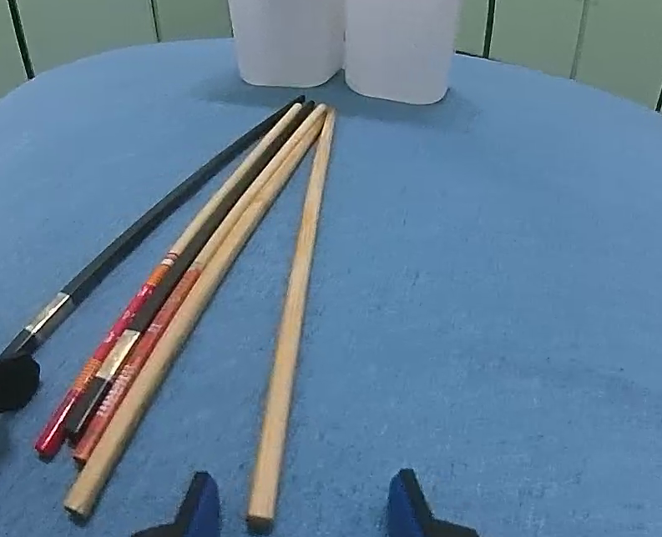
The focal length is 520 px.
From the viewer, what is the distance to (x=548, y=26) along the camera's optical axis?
1.704 metres

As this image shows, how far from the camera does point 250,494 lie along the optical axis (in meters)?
0.118

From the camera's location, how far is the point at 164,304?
16.6 cm

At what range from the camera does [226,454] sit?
128 mm

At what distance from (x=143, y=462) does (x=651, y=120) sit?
41.4 centimetres

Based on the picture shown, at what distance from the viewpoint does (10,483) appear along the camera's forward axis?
11.6cm

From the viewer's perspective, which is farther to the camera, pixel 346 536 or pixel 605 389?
pixel 605 389

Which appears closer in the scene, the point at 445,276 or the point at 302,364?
the point at 302,364

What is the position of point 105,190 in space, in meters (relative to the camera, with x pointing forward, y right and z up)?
(0.232, -0.109, 0.042)

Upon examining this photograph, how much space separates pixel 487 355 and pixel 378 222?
7.6cm

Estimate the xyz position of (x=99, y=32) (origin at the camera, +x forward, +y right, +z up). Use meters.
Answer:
(1.369, -0.695, 0.772)

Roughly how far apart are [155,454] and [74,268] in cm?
9.8

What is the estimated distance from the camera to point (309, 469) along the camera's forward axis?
0.407 feet

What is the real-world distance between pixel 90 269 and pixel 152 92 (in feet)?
0.669

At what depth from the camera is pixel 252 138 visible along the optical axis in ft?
0.862

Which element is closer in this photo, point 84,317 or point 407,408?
point 407,408

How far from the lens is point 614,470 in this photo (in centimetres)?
12.2
